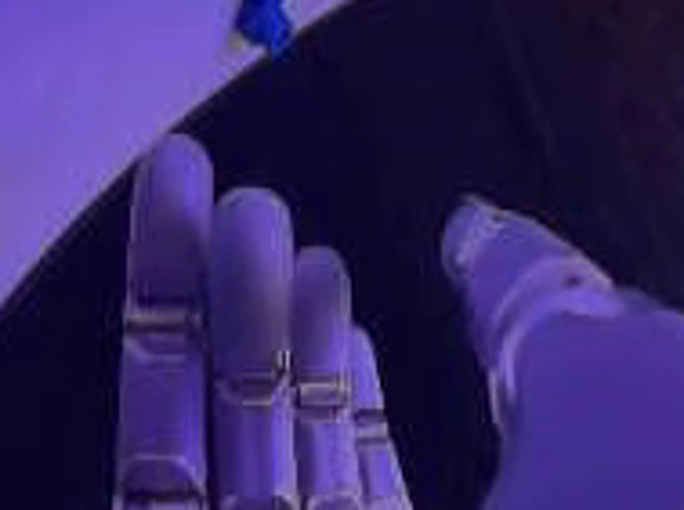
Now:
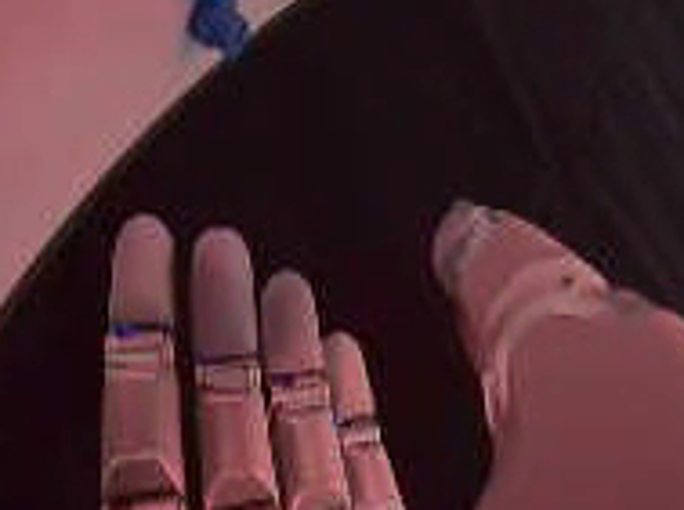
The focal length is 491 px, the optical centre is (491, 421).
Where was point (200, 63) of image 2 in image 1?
[243, 57]
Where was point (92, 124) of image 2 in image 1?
[137, 102]
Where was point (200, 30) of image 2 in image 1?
[246, 26]
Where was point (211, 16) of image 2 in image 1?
[258, 13]
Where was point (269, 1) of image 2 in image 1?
[314, 6]
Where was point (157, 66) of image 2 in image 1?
[203, 54]
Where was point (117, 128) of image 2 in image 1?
[160, 109]
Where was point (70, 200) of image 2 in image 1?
[109, 173]
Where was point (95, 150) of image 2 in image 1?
[138, 127]
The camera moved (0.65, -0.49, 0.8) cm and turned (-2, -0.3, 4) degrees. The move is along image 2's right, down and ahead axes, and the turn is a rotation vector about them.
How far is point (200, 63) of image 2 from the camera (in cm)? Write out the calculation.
Same point in image 1: (243, 57)
Lens distortion: too large to triangulate
Depth by eye ≈ 18.0 cm
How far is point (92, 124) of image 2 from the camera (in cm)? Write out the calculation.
Same point in image 1: (137, 102)
Lens distortion: too large to triangulate
Depth by eye ≈ 13.2 cm
